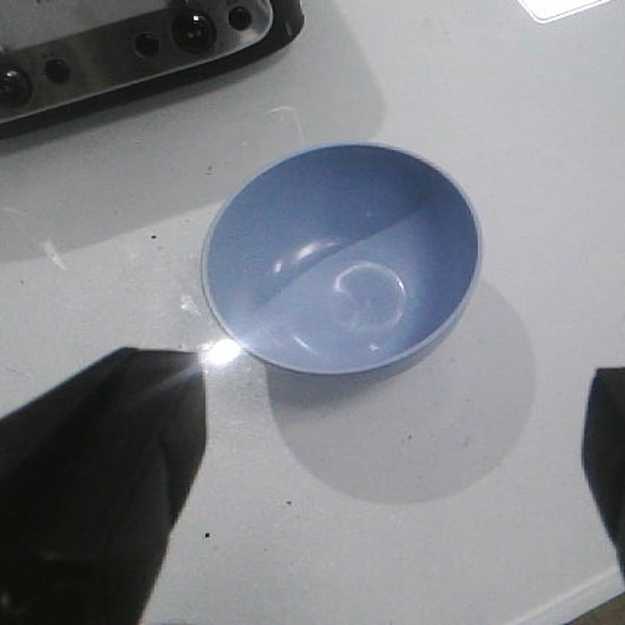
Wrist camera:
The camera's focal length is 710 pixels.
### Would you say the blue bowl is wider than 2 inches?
yes

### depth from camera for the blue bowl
15.5 inches

